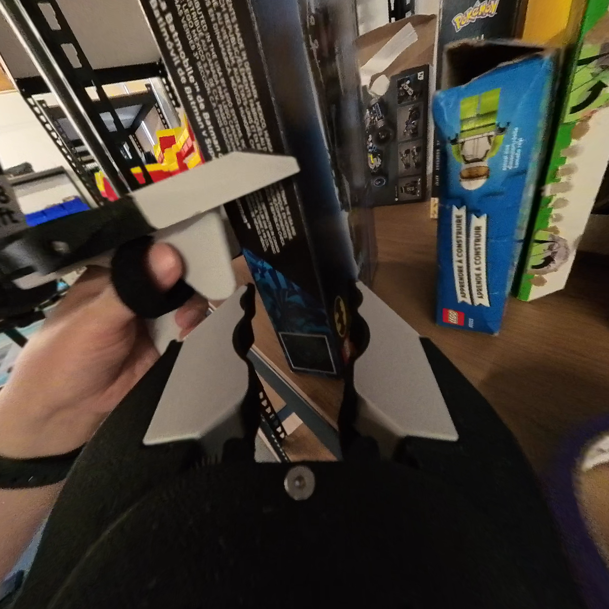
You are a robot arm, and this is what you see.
Along the viewing direction, how far away is the point at (234, 68)?
1. 0.099 m 2. 0.051 m
1. 0.099 m

Along the viewing direction, how far away is the blue box seen at (487, 197)?
1. 0.087 m 2. 0.139 m
2. 0.139 m

Along the viewing direction, how far away is the point at (361, 398)?
1. 0.025 m 2. 0.071 m 3. 0.015 m 4. 0.042 m
2. 0.071 m

Along the viewing direction, how far away is the point at (83, 365)?
1. 0.075 m 2. 0.128 m
2. 0.128 m

Along the viewing direction, how far away is the point at (30, 369)?
1. 0.124 m 2. 0.271 m
1. 0.124 m

Along the viewing direction, how far away is the point at (518, 206)?
1. 0.134 m 2. 0.073 m
1. 0.134 m

